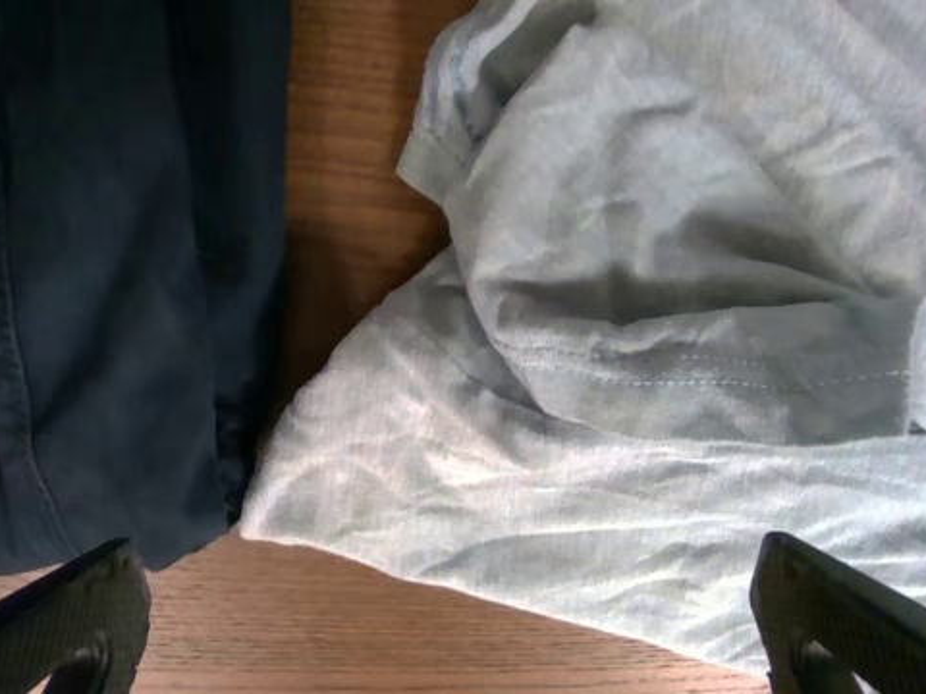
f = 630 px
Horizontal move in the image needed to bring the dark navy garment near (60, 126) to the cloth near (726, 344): right.
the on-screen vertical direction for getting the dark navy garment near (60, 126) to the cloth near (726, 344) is down
